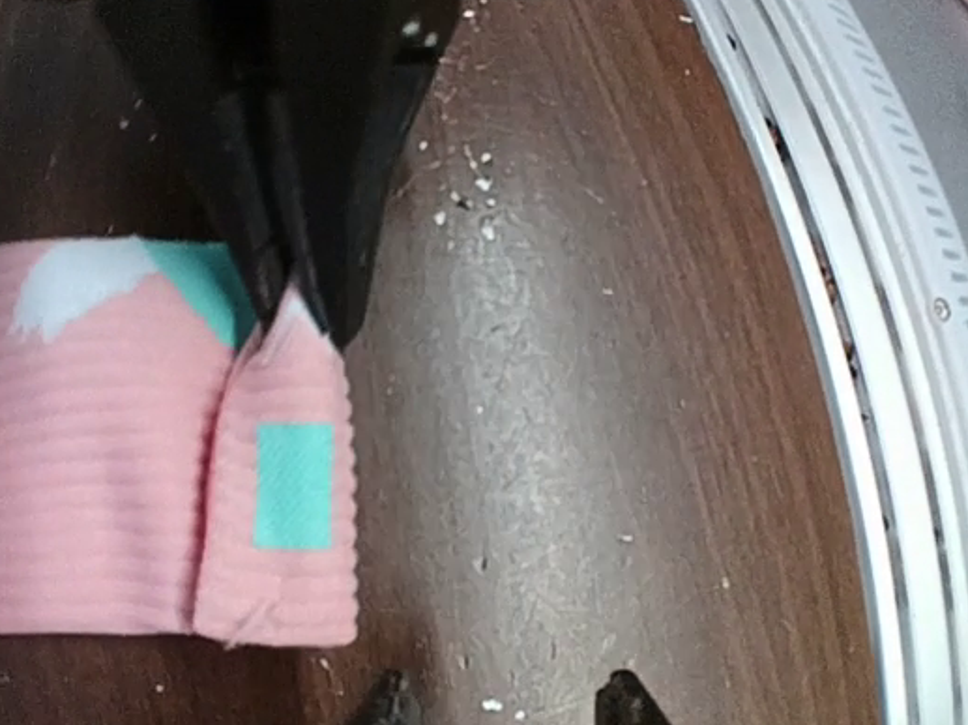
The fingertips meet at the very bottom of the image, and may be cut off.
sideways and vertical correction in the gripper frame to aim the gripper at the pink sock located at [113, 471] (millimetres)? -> left 76; up 26
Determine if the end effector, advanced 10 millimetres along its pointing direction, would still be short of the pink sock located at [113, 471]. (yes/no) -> yes
